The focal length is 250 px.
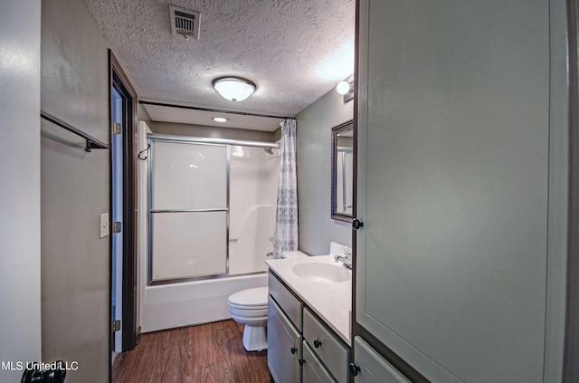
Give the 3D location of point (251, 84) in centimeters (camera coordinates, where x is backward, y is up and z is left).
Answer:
(-199, 85, 31)

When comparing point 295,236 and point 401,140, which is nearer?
point 401,140

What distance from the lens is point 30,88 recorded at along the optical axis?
603 millimetres

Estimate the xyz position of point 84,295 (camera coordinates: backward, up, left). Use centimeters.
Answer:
(-123, -51, 101)

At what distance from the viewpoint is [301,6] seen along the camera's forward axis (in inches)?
46.3

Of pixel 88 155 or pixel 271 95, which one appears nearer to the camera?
pixel 88 155

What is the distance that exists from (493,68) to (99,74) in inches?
70.1

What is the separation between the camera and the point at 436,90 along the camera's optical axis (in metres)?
0.62

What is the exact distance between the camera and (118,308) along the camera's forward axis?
2.12 metres

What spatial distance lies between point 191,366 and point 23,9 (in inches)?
90.9

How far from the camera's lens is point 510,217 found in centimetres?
48

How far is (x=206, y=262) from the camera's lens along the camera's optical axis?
115 inches

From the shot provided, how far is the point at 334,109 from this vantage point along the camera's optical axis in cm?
204

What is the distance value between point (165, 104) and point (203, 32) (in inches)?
50.7

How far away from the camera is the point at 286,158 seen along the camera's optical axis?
2.65 meters

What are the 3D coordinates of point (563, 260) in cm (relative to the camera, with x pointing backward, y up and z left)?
(-40, -11, -44)

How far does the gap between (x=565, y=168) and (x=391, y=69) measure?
0.52 m

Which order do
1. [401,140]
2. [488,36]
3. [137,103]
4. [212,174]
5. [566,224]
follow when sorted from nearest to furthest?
[566,224]
[488,36]
[401,140]
[137,103]
[212,174]

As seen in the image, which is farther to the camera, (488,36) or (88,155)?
(88,155)

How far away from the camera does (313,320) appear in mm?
1202

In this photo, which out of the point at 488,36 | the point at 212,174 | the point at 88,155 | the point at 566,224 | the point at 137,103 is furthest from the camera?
the point at 212,174

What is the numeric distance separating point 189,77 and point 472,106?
6.28 feet

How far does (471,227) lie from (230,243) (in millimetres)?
2856
